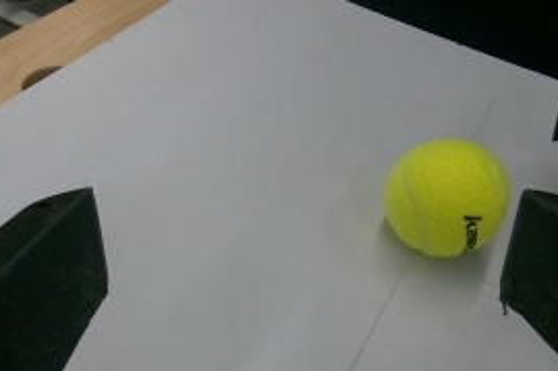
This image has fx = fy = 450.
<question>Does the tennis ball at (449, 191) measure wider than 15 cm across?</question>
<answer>No</answer>
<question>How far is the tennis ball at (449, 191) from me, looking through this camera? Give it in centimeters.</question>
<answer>The camera is 22.9 cm from the tennis ball at (449, 191).</answer>
